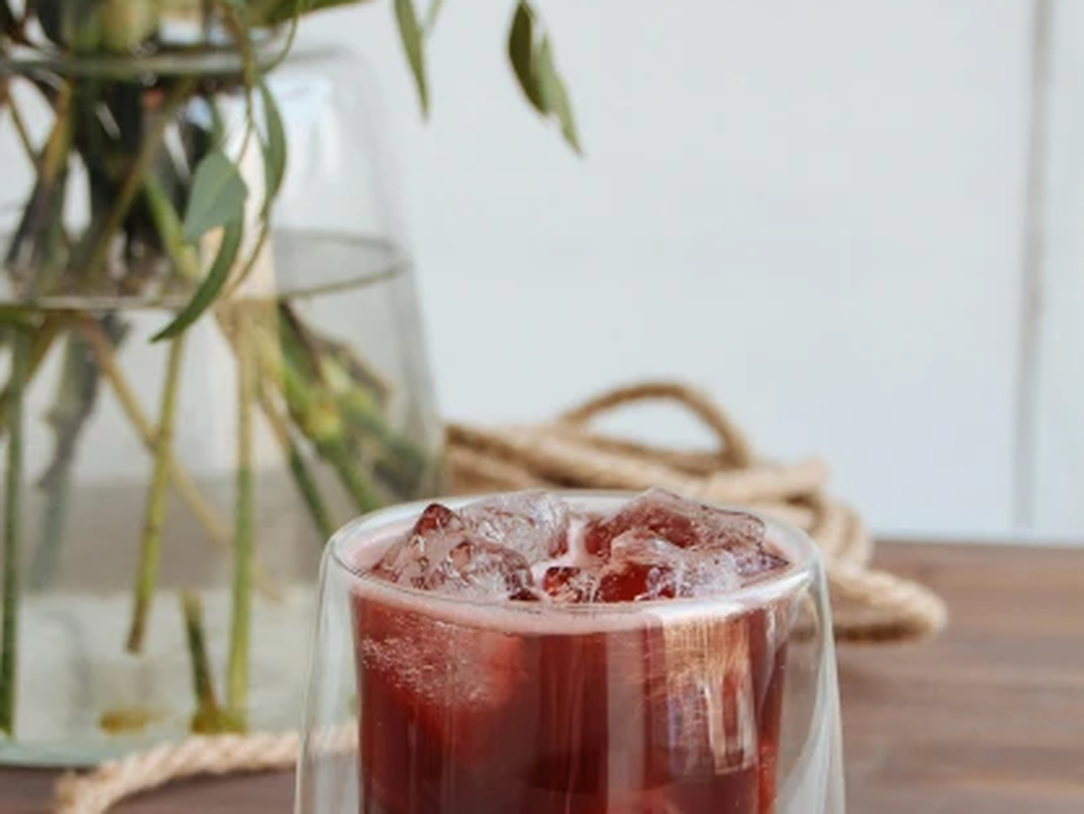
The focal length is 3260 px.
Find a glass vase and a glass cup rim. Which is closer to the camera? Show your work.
Glass vase: pixel (102, 365), depth ≈ 66.7 cm
Glass cup rim: pixel (586, 612), depth ≈ 49.9 cm
Depths: 49.9 < 66.7
Closer: glass cup rim
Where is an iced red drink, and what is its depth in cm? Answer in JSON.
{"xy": [567, 786], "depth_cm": 50.8}
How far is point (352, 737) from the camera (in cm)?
54.8
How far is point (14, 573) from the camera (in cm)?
66.6
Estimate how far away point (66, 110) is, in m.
0.663
